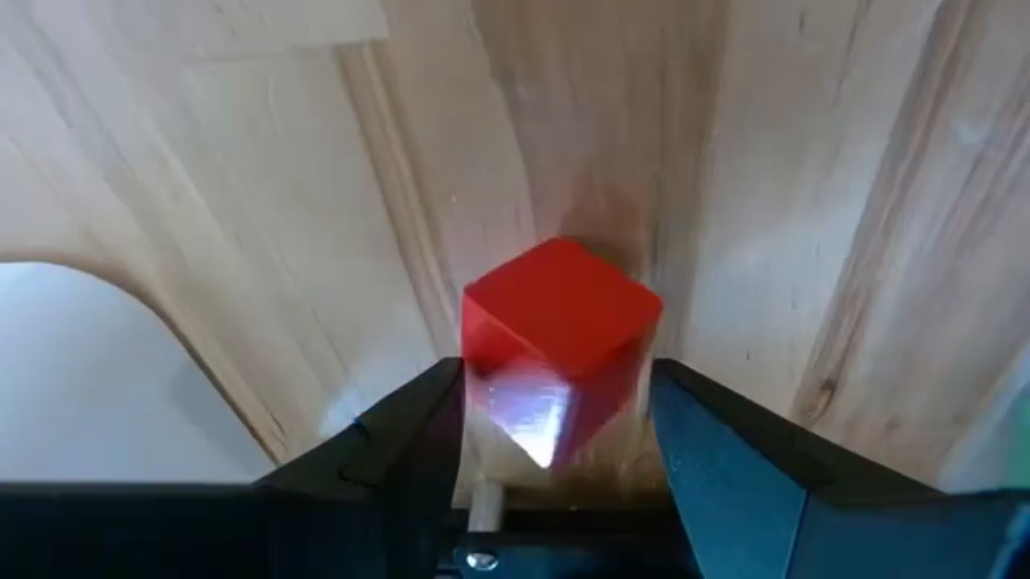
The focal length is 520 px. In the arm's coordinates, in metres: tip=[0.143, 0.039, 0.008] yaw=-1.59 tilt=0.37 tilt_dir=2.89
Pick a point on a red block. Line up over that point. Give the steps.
Red block: at (560, 348)
Spot straight below the gripper: (567, 385)
Offset right in the image ≈ -0.001 m
Offset up in the image ≈ 0.020 m
Image right, in the arm's axes = (cos(yaw), sin(yaw)) = (cos(-1.59), sin(-1.59)) = (-0.019, -1.000)
Image up, in the arm's axes = (-sin(yaw), cos(yaw)) = (1.000, -0.019)
Move = offset right × image right + offset up × image up = -0.001 × (-0.019, -1.000) + 0.020 × (1.000, -0.019) = (0.020, 0.001) m
New position = tip + move = (0.143, 0.039) + (0.020, 0.001) = (0.163, 0.040) m
Length of the move = √(0.020² + 0.001²) = 0.02002 m
Lined up to begin with (within 0.02 m)? 0.02002 ≥ 0.02, so no
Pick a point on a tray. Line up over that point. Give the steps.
Tray: at (97, 370)
Spot straight below the gripper: (567, 385)
Offset right in the image ≈ -0.115 m
Offset up in the image ≈ -0.010 m (measured parallel to the ground, though from here the point appears above the landing spot)
Image right, in the arm's axes = (cos(yaw), sin(yaw)) = (cos(-1.59), sin(-1.59)) = (-0.019, -1.000)
Image up, in the arm's axes = (-sin(yaw), cos(yaw)) = (1.000, -0.019)
Move = offset right × image right + offset up × image up = -0.115 × (-0.019, -1.000) + (-0.010) × (1.000, -0.019) = (-0.008, 0.115) m
New position = tip + move = (0.143, 0.039) + (-0.008, 0.115) = (0.135, 0.154) m
Length of the move = √((-0.008)² + 0.115²) = 0.115 m
Lined up to begin with (within 0.02 m)? 0.115 ≥ 0.02, so no
